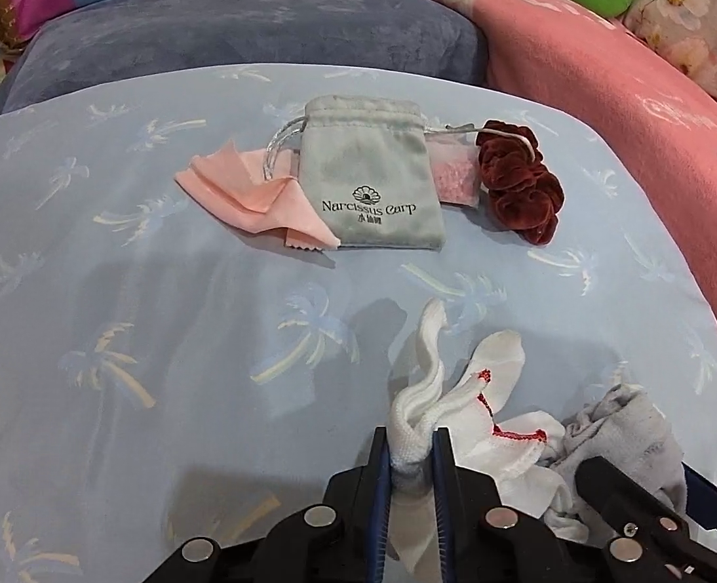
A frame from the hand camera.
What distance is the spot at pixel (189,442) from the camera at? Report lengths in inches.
approx. 5.4 inches
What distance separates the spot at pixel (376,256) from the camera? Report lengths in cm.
approx. 20.1 centimeters
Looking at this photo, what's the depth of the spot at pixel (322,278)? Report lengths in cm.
approx. 18.9 centimeters
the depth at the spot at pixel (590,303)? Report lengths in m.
approx. 0.206 meters
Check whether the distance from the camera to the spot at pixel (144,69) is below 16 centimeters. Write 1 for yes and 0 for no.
0
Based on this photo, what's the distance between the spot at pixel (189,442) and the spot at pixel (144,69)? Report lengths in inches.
approx. 16.3 inches
